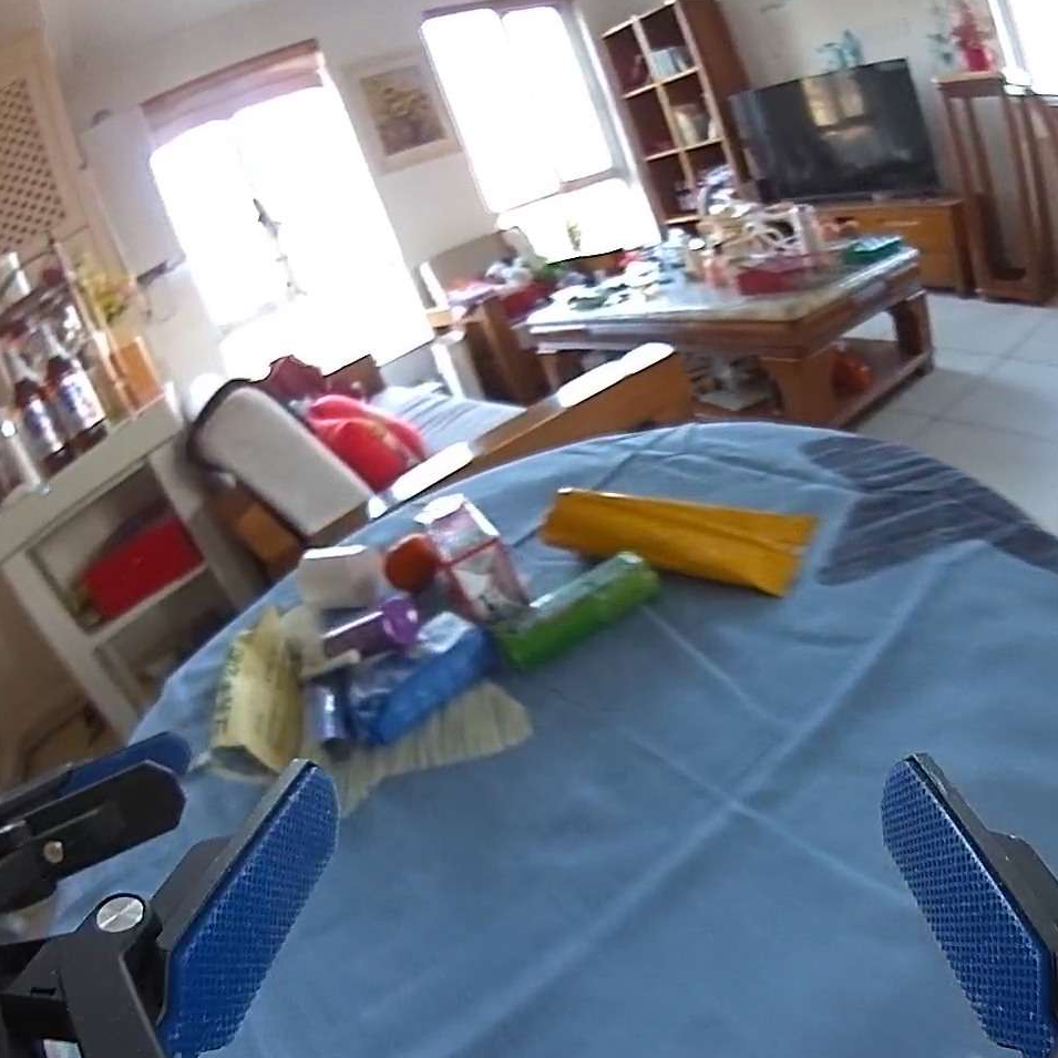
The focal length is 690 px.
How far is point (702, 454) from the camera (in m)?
0.453
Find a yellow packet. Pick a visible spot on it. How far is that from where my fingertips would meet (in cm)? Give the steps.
Where the fingertips would meet: pixel (608, 775), depth ≈ 12.9 cm
Yellow packet: pixel (730, 546), depth ≈ 34.6 cm
Forward = object depth − fingertip depth = 34.6 − 12.9 = 21.7 cm
Right of the fingertips ≈ 6.4 cm
Down from the fingertips ≈ -5.6 cm
Distance = √(forward² + right² + down²) = √(21.7² + 6.4² + (-5.6)²) = 23.3 cm
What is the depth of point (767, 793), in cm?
23.1
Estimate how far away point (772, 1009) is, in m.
0.163
